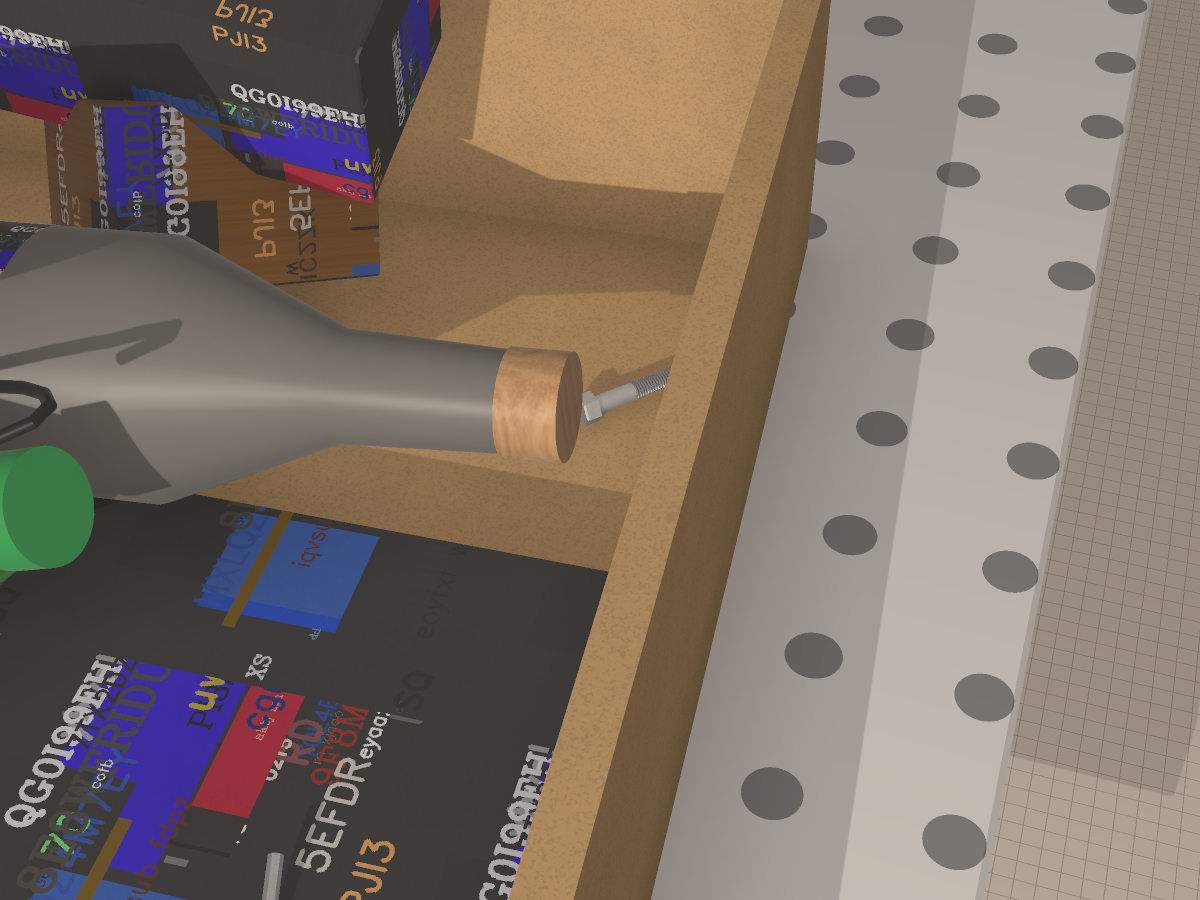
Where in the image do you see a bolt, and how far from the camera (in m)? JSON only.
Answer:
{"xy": [620, 396], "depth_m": 0.551}

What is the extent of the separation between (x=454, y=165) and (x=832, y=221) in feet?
0.466

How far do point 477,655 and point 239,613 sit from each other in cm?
6.9

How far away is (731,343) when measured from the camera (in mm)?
413

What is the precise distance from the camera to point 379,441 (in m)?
0.455

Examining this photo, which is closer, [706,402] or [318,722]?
[706,402]

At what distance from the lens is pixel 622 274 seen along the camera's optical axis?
605 mm

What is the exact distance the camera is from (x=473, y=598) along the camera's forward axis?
47.1 cm

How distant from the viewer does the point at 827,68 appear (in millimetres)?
705

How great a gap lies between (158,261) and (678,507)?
0.172 m

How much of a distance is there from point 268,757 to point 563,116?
26.3 centimetres

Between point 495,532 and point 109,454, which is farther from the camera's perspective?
point 495,532

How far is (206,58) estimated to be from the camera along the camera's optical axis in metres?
0.489

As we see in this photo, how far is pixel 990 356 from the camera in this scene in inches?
22.71

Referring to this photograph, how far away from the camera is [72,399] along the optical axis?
44.1 cm

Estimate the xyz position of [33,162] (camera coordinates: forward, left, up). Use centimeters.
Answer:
(65.8, 22.1, 11.2)

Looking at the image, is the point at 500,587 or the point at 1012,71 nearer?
the point at 500,587

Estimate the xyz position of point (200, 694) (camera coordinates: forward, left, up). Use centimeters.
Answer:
(44.9, 10.6, -6.5)
